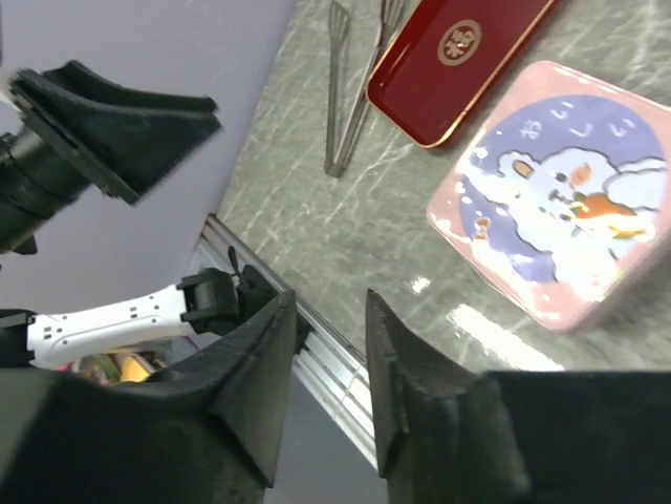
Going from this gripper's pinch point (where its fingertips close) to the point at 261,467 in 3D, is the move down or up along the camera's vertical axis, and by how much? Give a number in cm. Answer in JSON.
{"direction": "down", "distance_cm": 2.9}

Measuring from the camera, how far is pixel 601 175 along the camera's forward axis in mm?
320

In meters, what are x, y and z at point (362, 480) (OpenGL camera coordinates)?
(0.024, -0.287, -0.510)

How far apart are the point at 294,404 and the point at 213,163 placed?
0.48 m

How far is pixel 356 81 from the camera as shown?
0.61 metres

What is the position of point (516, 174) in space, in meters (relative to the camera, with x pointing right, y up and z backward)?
(0.155, 0.067, -0.367)

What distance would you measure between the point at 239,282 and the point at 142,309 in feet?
0.60

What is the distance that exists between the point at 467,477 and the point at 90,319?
60.8cm

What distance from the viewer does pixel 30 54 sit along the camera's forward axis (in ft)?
1.89

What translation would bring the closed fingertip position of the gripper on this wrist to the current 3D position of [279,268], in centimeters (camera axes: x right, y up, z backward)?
(-10.0, -1.2, -53.4)

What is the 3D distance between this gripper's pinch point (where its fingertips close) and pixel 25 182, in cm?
25.9

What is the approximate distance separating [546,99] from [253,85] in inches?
23.07

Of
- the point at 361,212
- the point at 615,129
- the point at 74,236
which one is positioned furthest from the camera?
the point at 74,236

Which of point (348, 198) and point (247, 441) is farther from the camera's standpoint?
point (348, 198)

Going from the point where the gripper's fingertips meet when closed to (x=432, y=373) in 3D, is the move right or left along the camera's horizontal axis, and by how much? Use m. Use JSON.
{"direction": "right", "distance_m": 0.022}

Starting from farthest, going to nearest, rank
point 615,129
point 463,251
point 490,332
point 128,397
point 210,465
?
point 490,332
point 463,251
point 615,129
point 210,465
point 128,397

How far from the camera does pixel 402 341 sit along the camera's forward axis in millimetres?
95

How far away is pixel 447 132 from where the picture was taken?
471mm

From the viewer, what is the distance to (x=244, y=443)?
76 mm

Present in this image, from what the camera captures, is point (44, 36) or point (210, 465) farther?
point (44, 36)

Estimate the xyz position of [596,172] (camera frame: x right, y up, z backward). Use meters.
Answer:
(0.200, 0.061, -0.323)

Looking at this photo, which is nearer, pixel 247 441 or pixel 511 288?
pixel 247 441

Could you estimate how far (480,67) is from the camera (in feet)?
1.55

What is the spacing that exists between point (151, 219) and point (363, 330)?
1.623ft

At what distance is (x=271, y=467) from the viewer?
0.335 feet

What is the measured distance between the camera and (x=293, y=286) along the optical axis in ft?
2.14

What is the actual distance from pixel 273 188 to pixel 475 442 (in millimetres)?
715
